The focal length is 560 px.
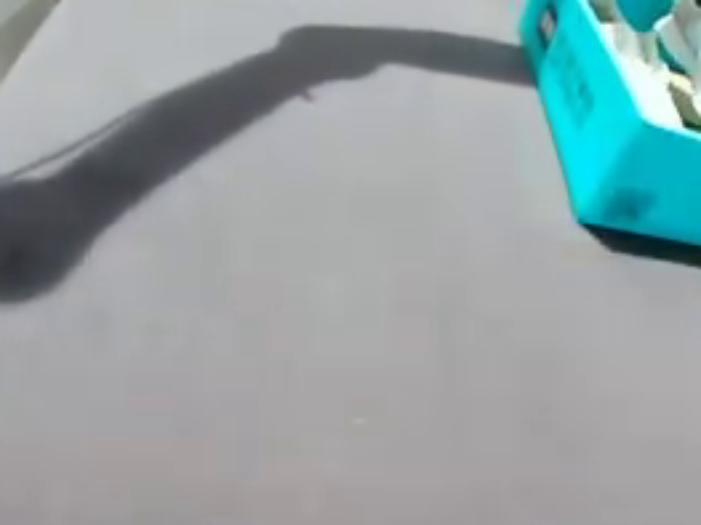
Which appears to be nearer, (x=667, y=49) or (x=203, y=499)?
(x=203, y=499)

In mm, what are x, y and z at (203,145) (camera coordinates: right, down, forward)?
(-139, -116, 523)

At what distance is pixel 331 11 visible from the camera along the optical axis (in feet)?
2.26

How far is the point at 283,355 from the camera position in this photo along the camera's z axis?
0.40m

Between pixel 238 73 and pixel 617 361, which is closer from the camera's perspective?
pixel 617 361

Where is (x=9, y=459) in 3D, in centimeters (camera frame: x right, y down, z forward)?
(-24.9, 13.2, 33.4)

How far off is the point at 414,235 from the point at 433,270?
0.04 m

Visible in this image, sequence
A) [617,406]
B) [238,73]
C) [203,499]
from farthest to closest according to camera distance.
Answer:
[238,73] > [617,406] > [203,499]

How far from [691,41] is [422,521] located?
603 mm

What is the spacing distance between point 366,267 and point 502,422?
16.3cm

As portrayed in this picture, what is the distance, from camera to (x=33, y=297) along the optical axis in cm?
41.3

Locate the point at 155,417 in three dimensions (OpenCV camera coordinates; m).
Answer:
(-0.138, 0.105, 0.368)

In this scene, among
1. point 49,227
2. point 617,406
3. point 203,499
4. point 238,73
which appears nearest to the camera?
point 203,499

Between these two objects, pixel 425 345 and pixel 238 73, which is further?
pixel 238 73

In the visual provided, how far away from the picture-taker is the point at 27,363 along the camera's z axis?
37.9cm

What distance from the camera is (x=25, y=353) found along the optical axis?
38.4 cm

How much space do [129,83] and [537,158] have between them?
0.45 meters

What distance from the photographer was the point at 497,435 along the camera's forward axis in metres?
0.39

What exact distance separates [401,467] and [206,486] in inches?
5.27

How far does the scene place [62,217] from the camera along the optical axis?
462 mm

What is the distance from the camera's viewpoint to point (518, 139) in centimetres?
57.3

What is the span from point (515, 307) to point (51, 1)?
0.98 meters

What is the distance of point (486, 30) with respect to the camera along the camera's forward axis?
0.70 m
